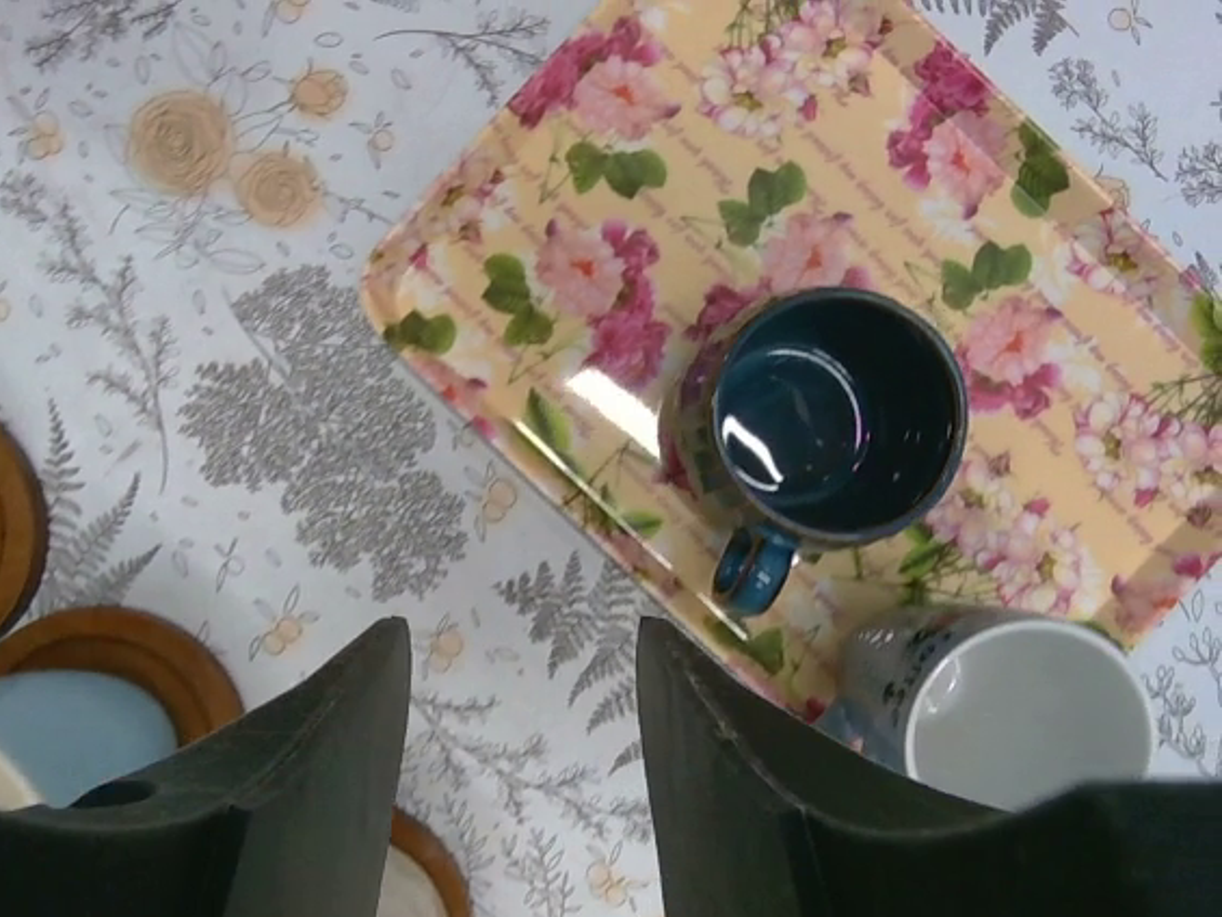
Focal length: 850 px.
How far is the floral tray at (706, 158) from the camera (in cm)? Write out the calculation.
Physical size ≈ 29.5 cm
Edges: (541, 71), (1134, 637)
Apparent size = √((1134 − 541)² + (637 − 71)²) = 820 px
Depth = focal length × physical size ÷ apparent size = 850 × 29.5 ÷ 820 = 30.6 cm
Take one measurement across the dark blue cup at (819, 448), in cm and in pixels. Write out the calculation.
Physical size ≈ 7.6 cm
Edges: (742, 316), (873, 541)
Apparent size = √((873 − 742)² + (541 − 316)²) = 260 px
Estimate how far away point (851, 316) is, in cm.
25.8
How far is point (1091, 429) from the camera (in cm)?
31.3
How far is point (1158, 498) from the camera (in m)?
0.31
